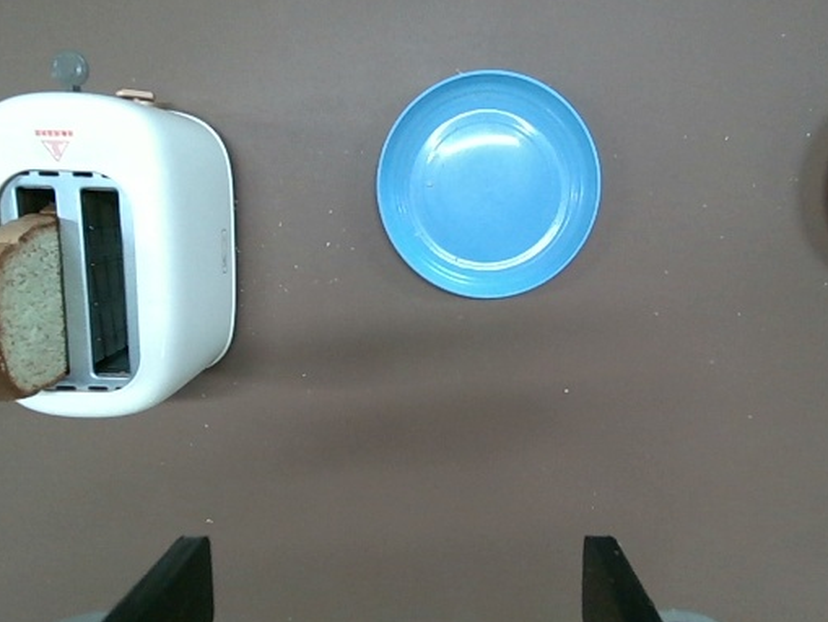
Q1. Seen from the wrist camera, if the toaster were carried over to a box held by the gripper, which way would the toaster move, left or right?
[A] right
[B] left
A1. A

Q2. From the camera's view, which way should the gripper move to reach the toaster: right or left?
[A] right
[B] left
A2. B

